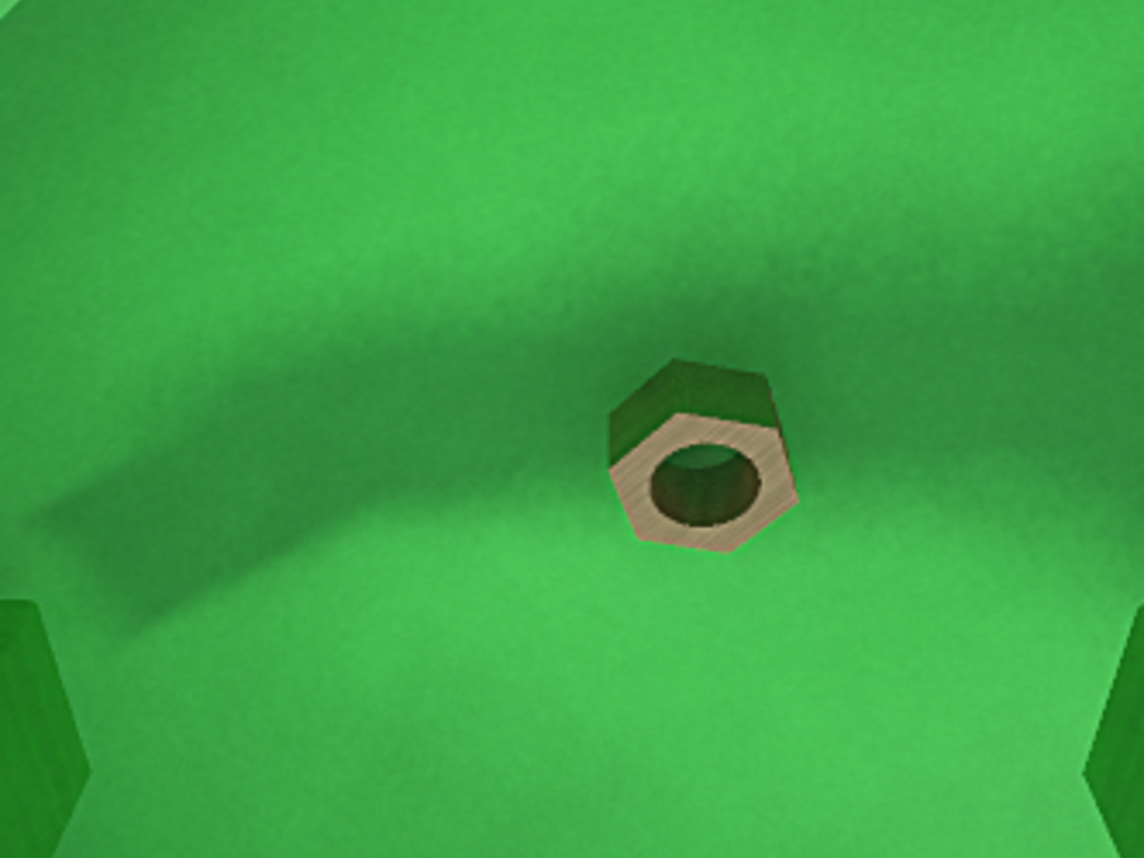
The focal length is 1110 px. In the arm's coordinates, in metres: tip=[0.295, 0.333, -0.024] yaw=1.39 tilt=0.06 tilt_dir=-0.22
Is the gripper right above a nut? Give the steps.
Nut: pixel (711, 491)
Going straight down, the gripper lands at: (593, 452)
Error right in the image ≈ 0.014 m
Error up in the image ≈ -0.003 m
Image right, in the arm's axes = (cos(yaw), sin(yaw)) = (cos(1.39), sin(1.39)) = (0.180, 0.984)
Image up, in the arm's axes = (-sin(yaw), cos(yaw)) = (-0.984, 0.180)
Move = error right · image right + error up · image up = 0.014 · (0.180, 0.984) + (-0.003) · (-0.984, 0.180) = (0.005, 0.013) m
New position = tip + move = (0.295, 0.333) + (0.005, 0.013) = (0.300, 0.346) m
Length of the move = √(0.005² + 0.013²) = 0.014 m
Lined up (within 0.02 m)? 0.014 < 0.02, so yes
